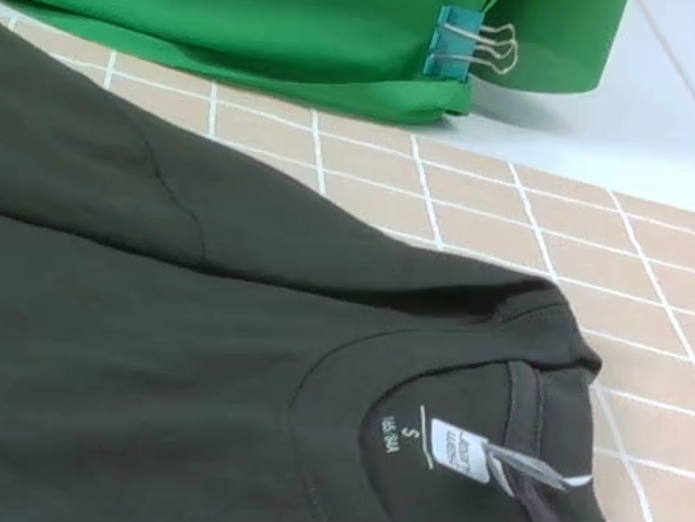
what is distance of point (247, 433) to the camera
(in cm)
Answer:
~40.3 centimeters
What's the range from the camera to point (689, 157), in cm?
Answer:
~66.4 centimeters
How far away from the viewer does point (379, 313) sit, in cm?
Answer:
~47.9 centimeters
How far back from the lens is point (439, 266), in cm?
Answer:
~49.6 centimeters
